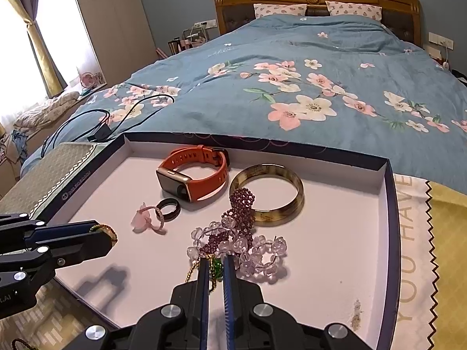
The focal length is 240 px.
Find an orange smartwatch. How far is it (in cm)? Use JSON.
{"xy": [178, 184], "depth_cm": 20.6}
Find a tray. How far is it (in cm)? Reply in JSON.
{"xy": [342, 262], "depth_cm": 14.5}
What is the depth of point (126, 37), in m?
2.022
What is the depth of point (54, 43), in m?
1.635
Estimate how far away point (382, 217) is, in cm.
15.4
